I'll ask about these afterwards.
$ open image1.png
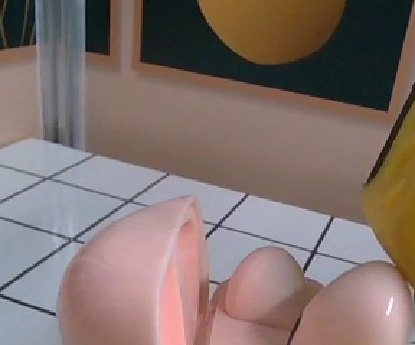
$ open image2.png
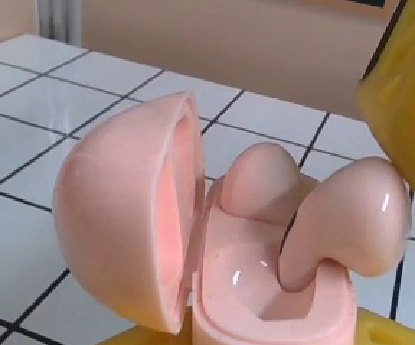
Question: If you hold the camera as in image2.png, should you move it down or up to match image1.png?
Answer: Up

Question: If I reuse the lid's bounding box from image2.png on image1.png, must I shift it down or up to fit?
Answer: Down

